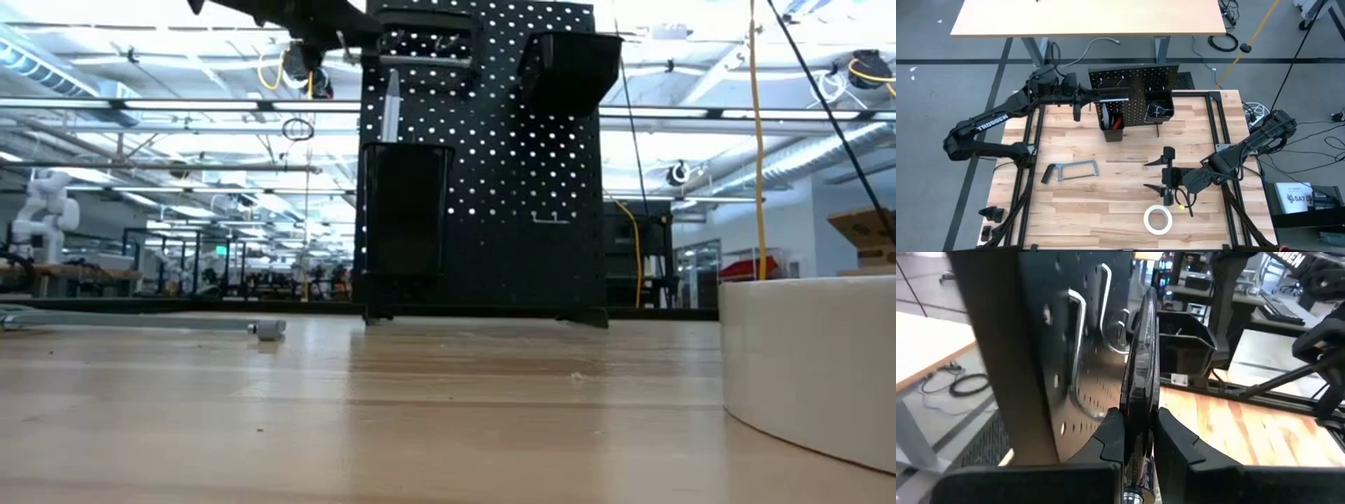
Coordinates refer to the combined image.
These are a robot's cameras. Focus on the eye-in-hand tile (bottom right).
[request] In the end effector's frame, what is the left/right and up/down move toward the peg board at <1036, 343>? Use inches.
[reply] 1.5 to the left and 1.6 up
